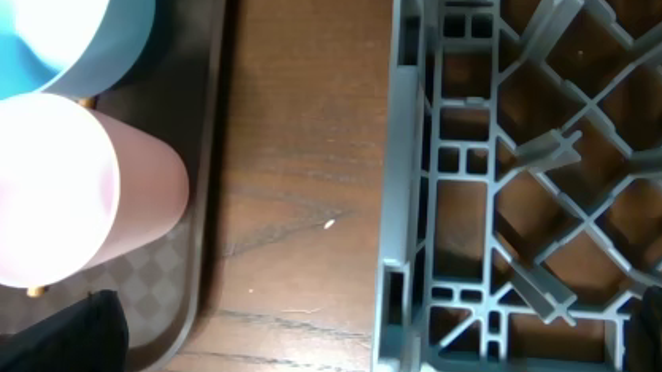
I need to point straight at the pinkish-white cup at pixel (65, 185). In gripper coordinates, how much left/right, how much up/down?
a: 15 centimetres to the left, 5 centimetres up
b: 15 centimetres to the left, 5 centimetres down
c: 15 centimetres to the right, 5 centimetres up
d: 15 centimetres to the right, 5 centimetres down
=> b: 15 centimetres to the left, 5 centimetres down
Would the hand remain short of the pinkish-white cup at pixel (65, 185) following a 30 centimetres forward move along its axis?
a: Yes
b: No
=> b: No
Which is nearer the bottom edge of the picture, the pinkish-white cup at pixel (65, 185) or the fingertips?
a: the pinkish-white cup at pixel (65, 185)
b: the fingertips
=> b: the fingertips
